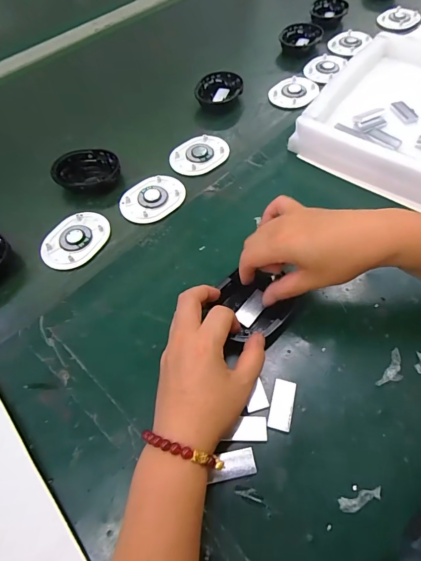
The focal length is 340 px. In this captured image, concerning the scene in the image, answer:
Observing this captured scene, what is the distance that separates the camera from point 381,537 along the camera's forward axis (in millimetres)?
250

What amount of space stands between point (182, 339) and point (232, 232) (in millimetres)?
184

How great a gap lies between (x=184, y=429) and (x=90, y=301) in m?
0.19

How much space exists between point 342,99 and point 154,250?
360 millimetres

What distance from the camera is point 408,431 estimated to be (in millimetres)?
289

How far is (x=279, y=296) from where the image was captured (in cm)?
32.4

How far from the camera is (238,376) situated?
275 millimetres

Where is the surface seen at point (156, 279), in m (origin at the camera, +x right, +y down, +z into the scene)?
(-0.061, -0.001, 0.385)

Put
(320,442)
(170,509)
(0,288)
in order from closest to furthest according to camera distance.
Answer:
(170,509) → (320,442) → (0,288)

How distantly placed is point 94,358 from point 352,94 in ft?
1.68

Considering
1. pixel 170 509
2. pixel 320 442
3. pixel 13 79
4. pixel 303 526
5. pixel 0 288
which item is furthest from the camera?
pixel 13 79

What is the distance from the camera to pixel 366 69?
0.55 m

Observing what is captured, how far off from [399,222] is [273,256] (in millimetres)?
104

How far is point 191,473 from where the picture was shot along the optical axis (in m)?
0.24

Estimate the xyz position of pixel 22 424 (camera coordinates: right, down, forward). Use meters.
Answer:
(-0.170, 0.130, 0.310)

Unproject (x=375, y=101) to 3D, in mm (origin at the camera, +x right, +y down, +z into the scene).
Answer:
(239, -260, 497)

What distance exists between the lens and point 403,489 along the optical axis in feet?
0.88

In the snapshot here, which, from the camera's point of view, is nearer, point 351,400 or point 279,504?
point 279,504

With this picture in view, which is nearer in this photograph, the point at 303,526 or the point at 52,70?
the point at 303,526

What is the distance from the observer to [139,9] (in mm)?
745

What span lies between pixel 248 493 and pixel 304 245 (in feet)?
0.67

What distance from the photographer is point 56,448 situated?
0.979ft
